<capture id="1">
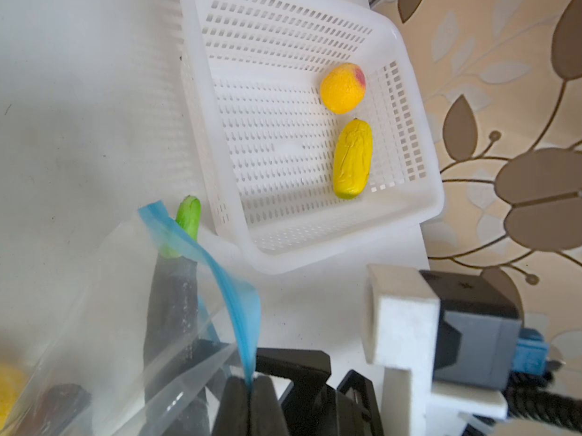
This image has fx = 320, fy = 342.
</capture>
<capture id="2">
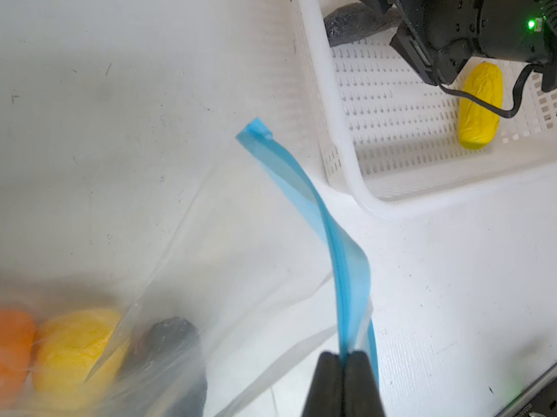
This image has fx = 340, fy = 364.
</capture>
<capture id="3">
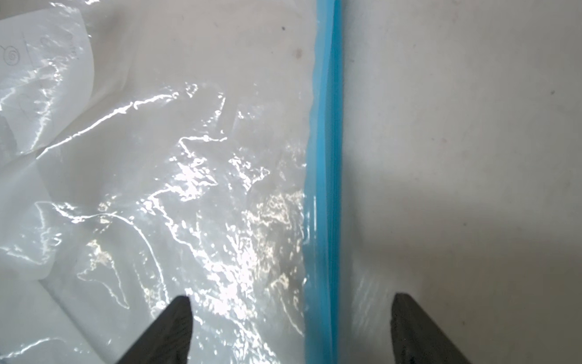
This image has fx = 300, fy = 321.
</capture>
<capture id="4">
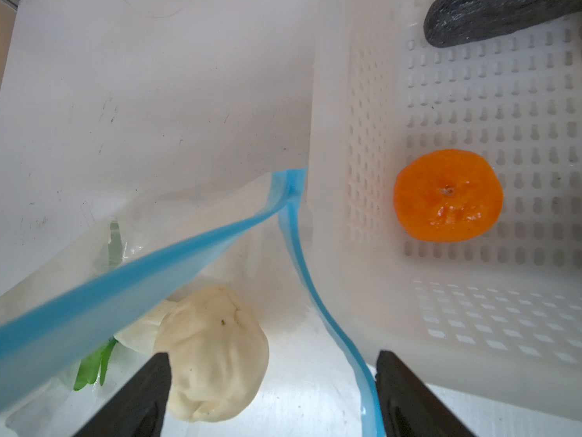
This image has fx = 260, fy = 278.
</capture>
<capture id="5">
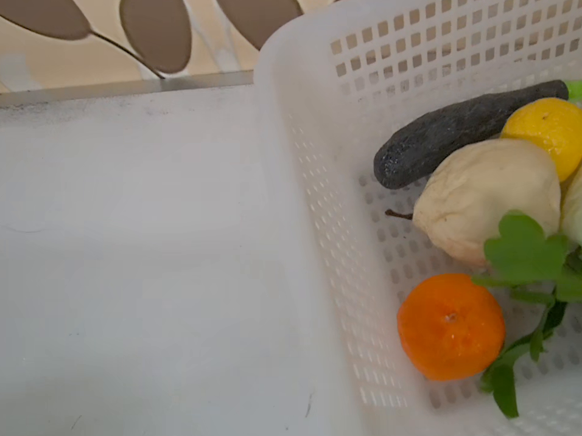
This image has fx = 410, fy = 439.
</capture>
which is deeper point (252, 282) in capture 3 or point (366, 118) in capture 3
That would be point (252, 282) in capture 3.
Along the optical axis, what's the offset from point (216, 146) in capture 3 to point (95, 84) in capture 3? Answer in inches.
Looks like 1.1 in.
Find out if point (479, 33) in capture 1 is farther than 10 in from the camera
Yes
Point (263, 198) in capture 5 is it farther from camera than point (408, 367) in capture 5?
Yes
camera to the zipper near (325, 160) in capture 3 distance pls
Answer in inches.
Around 4.7 in.
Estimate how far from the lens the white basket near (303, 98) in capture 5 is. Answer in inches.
That's 10.9 in.
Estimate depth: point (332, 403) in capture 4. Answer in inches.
8.3 in.
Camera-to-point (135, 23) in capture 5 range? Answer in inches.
Maybe 16.8 in.
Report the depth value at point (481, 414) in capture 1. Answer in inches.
About 4.8 in from the camera.
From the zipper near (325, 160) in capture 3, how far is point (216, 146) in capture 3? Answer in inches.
Best guess: 2.1 in.
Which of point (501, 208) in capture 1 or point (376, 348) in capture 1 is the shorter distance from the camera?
Point (376, 348) in capture 1 is in front.
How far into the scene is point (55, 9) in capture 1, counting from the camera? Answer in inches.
Maybe 10.6 in.
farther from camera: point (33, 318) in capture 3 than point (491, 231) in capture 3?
Yes
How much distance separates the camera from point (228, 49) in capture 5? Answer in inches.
I'd say 17.0 in.
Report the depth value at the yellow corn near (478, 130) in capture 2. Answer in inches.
14.7 in, roughly.
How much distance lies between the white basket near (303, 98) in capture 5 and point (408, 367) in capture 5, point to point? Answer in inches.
Best guess: 6.9 in.
